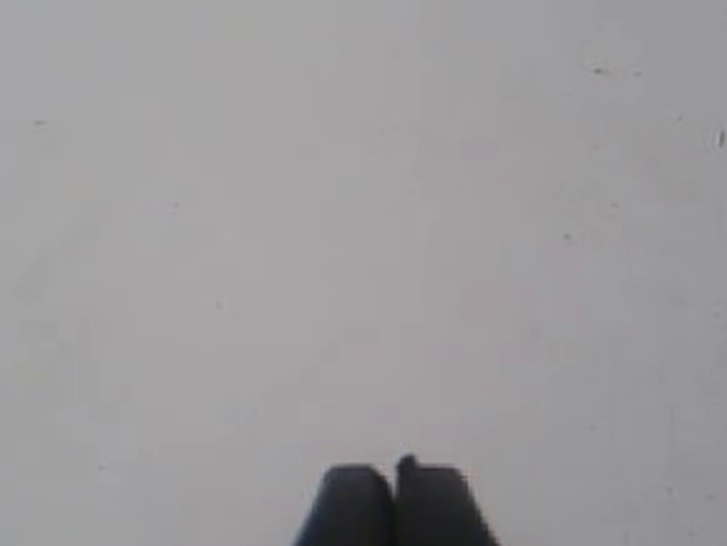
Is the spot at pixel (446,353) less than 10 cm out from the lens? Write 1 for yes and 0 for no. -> 0
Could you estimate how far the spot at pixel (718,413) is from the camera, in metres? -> About 0.278 m from the camera.
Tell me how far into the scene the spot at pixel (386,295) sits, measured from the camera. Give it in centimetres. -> Around 28.7 cm.
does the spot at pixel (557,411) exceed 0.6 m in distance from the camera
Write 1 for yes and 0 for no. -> 0
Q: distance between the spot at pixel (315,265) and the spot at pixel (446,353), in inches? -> I get 1.5 in.
